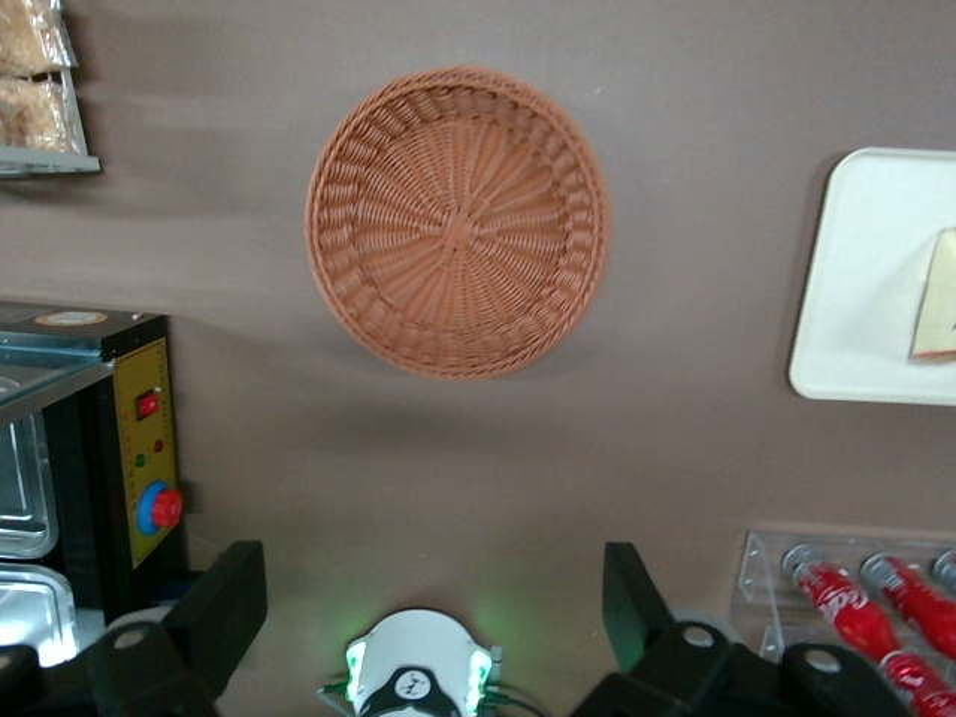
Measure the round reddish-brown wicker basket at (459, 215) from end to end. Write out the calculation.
Physical size ≈ 29.0 cm
Endpoints: (457, 67), (457, 378)
Size in the image = 378 - 67 = 311 px
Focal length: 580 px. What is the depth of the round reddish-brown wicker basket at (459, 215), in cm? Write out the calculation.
Depth = focal length * physical size / size in the image = 580 * 29.0 / 311 = 54.1 cm
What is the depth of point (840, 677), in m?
0.091
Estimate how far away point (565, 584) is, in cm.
73.2
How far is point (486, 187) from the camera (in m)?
0.582
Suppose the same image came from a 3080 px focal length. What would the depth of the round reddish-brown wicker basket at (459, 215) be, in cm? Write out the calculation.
Depth = focal length * physical size / size in the image = 3080 * 29.0 / 311 = 287.2 cm
